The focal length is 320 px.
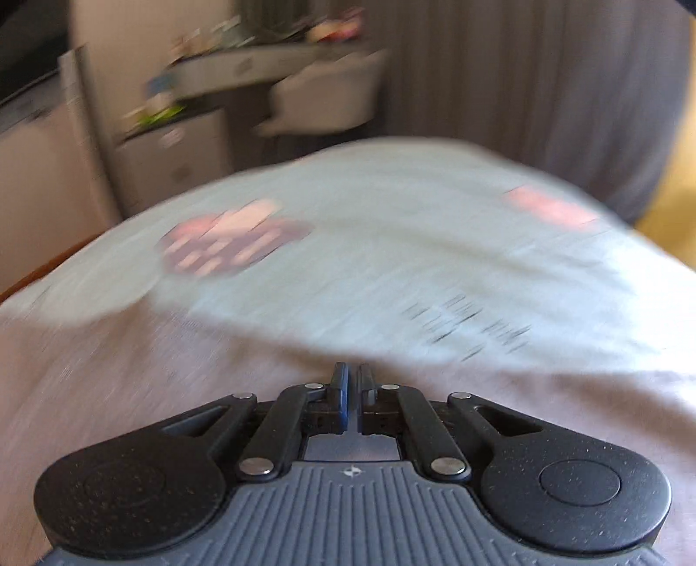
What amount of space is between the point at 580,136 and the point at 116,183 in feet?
5.83

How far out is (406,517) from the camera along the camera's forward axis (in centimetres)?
4.4

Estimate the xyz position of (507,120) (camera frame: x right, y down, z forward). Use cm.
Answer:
(54.9, -61.9, 94.9)

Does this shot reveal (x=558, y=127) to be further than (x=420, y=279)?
Yes

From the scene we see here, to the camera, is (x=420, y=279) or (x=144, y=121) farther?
(x=144, y=121)

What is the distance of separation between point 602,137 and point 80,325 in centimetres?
124.2

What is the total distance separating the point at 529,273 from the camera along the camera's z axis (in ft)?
0.67

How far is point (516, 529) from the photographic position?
3.7 centimetres

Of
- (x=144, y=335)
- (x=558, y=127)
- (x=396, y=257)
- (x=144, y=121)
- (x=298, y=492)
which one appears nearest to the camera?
(x=298, y=492)

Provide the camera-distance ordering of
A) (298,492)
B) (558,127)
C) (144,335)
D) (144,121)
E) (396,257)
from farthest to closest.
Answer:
(144,121) → (558,127) → (396,257) → (144,335) → (298,492)

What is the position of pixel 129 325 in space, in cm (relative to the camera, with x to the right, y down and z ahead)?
(-14.7, 2.1, 17.4)

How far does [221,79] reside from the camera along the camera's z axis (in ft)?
3.26

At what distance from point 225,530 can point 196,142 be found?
1330 millimetres

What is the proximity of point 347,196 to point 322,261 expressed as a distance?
0.341 ft

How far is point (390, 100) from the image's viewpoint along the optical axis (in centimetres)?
130.6

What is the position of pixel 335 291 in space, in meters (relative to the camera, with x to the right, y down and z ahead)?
(-0.011, -0.001, 0.195)

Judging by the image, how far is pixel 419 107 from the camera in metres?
1.22

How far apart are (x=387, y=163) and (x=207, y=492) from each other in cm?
37.3

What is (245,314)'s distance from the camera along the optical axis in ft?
0.60

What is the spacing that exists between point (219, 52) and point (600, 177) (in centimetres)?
143.9

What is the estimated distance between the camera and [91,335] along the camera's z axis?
16.7cm

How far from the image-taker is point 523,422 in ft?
0.23

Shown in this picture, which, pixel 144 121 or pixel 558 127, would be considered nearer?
pixel 558 127
